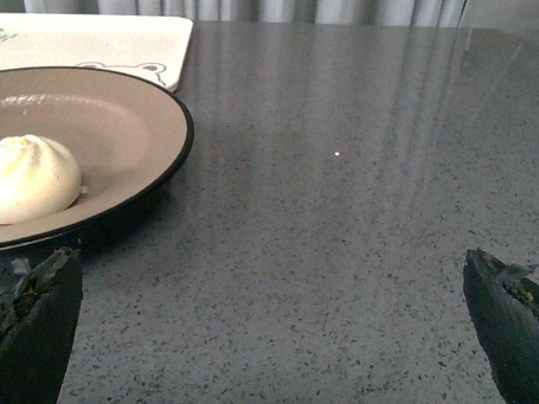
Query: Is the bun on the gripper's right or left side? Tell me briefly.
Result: It's left for the bun.
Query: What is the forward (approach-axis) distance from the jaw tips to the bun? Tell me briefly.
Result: 121 millimeters ahead.
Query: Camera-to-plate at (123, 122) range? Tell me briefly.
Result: The plate sits about 334 millimeters away.
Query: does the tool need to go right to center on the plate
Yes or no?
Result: No
